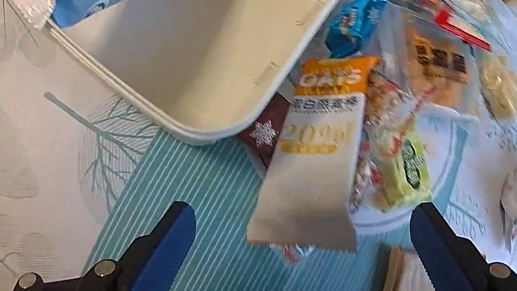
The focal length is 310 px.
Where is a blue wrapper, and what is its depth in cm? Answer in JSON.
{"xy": [352, 29], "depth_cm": 19.5}
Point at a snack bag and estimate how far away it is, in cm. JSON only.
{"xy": [305, 192], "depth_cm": 14.0}
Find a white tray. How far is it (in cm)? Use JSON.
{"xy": [201, 51], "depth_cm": 19.6}
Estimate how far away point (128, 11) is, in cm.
18.2
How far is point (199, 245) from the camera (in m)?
0.171
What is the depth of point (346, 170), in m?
0.142
